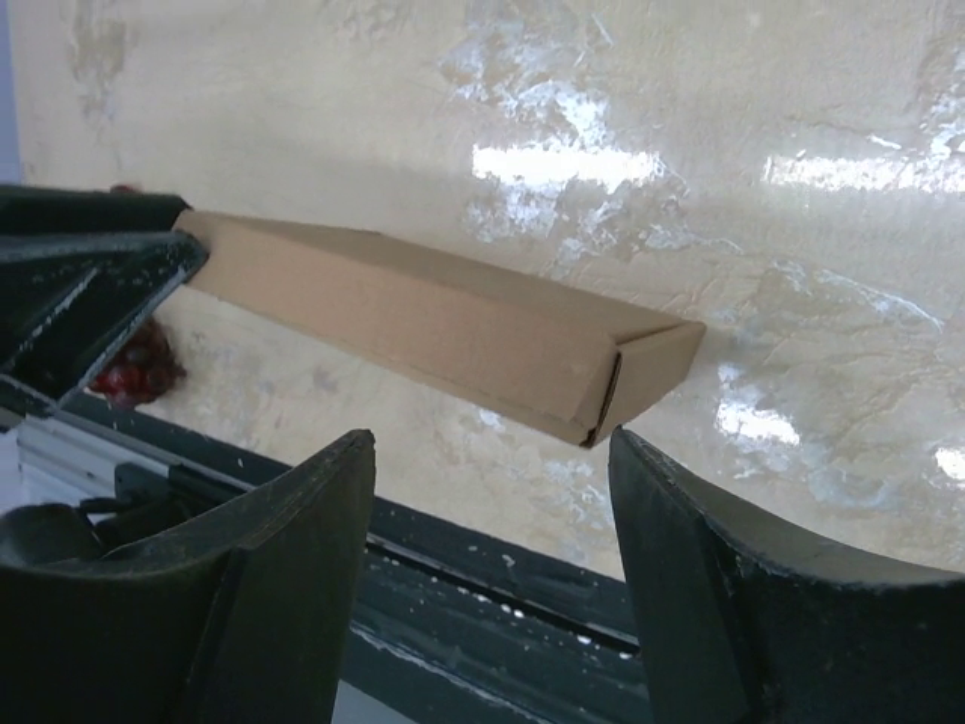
Would you say the cardboard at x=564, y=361 is left or right of the gripper?
a. right
b. left
a
